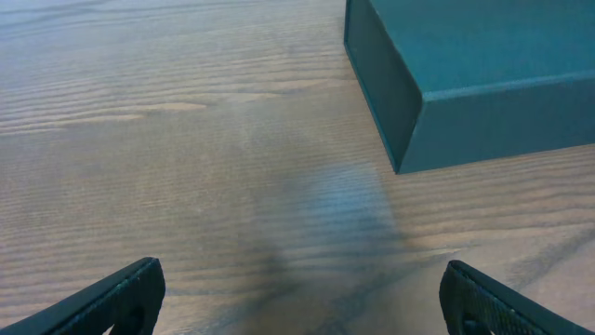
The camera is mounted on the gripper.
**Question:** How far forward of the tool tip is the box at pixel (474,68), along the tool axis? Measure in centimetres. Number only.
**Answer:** 12.2

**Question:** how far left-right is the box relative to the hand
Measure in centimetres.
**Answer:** 10.8 to the right

